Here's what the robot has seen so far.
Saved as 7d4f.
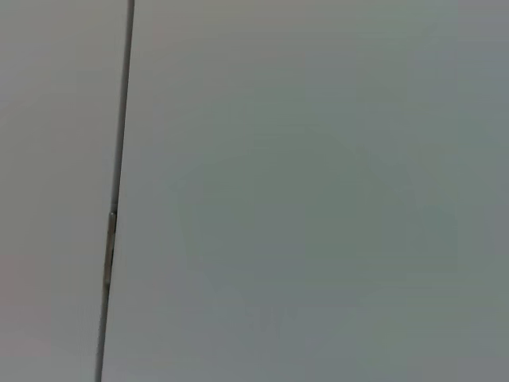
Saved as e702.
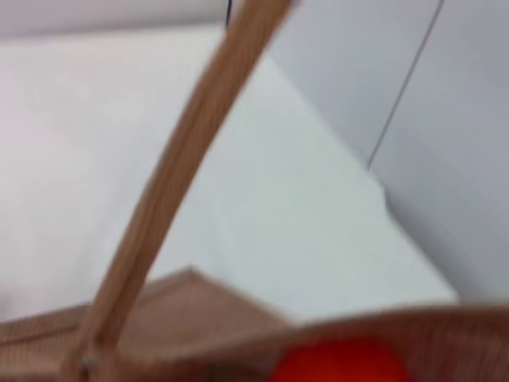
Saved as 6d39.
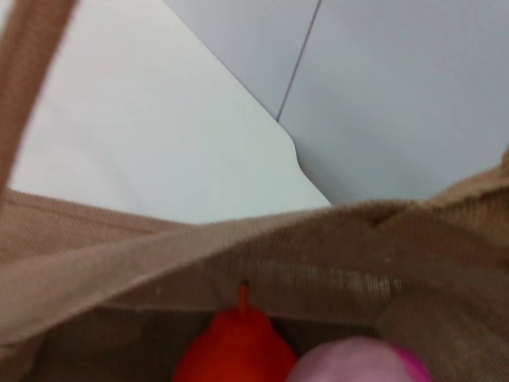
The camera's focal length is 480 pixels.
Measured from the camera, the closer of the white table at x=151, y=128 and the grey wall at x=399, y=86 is the grey wall.
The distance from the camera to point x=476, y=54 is 35.9 centimetres.
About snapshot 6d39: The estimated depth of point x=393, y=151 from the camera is 45.0 centimetres.
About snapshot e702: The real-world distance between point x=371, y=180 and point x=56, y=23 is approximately 47.4 centimetres.
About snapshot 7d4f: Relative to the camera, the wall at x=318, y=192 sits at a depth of 27.0 centimetres.
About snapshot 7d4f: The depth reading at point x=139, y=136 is 28.3 centimetres.
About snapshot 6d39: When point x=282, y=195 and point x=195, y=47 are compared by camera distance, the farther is point x=195, y=47.
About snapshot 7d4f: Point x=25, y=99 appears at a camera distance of 29.2 centimetres.
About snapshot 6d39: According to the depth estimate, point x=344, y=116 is 48.2 centimetres from the camera.
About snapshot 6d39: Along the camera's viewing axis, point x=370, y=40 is 42.3 centimetres out.
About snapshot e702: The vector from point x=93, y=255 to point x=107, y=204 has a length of 6.1 centimetres.
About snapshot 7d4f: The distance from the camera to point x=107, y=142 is 28.7 centimetres.
